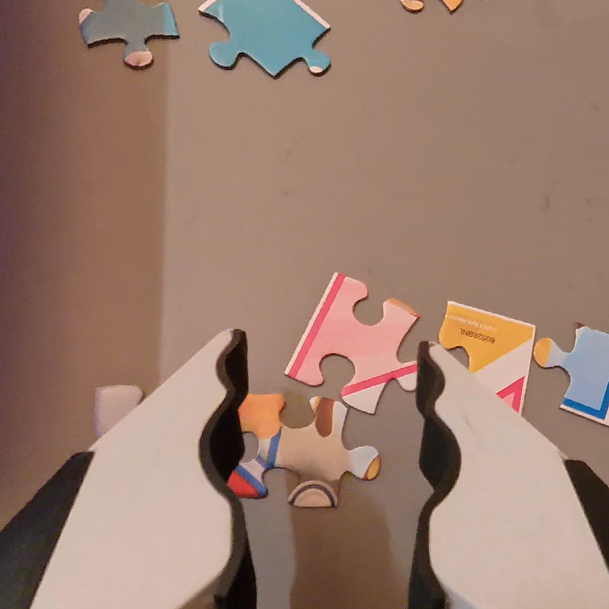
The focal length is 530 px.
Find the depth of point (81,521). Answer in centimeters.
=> Roughly 7.8 cm.
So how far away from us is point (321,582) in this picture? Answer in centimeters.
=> Roughly 15.4 cm.
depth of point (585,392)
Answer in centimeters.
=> Roughly 18.1 cm.
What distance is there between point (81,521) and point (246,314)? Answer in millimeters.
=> Roughly 111 mm.
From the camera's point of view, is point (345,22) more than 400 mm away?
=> No.
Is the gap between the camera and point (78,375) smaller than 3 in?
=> No.
